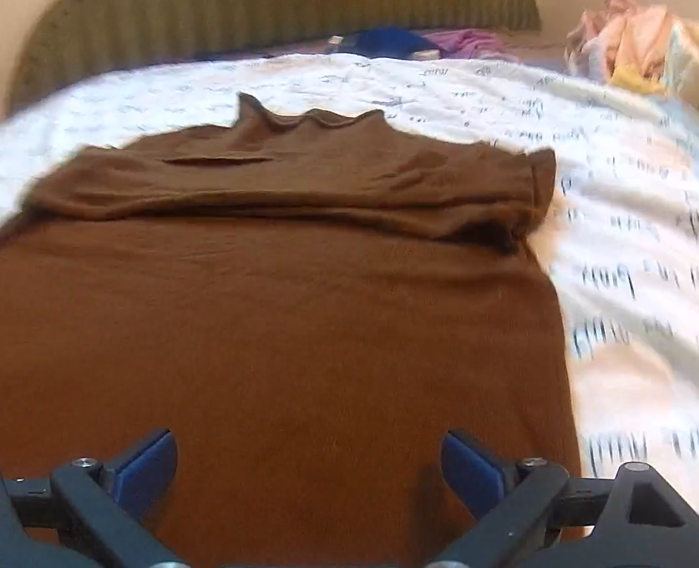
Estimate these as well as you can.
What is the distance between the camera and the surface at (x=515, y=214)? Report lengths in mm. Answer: roughly 279 mm
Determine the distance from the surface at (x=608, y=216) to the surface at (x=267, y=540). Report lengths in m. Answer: roughly 0.306 m
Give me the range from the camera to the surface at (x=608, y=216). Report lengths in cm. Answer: roughly 30.7 cm
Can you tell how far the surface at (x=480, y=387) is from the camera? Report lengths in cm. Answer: roughly 18.9 cm
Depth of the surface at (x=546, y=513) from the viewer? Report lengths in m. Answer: roughly 0.076 m
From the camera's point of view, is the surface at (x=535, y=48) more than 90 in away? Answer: no
